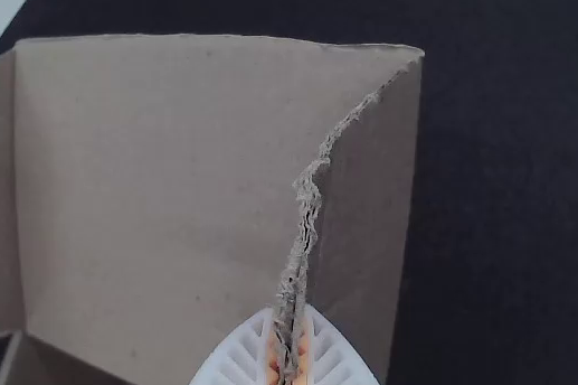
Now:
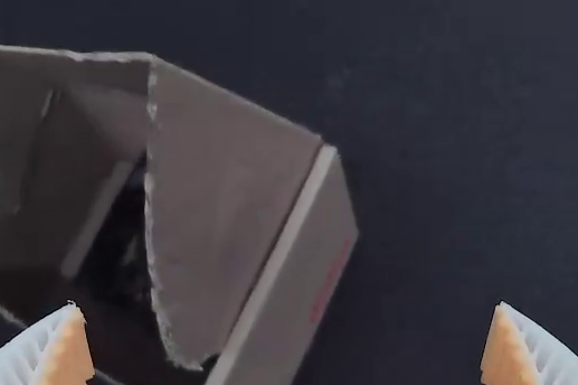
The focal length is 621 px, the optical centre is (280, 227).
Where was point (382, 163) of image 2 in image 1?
[458, 381]
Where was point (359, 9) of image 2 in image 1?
[426, 142]
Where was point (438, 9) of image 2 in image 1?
[527, 138]
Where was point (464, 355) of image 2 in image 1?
out of view
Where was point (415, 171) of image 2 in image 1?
out of view
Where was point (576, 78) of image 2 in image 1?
out of view
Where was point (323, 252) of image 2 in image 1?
out of view
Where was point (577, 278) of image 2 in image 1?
out of view
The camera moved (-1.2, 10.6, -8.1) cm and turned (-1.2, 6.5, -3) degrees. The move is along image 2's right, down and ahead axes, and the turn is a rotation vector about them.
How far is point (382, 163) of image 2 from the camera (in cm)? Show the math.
In image 1: (458, 381)
Lens distortion: too large to triangulate
Depth by eye ≈ 35.6 cm
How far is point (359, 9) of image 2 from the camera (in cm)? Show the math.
In image 1: (426, 142)
Lens distortion: too large to triangulate
Depth by eye ≈ 41.5 cm
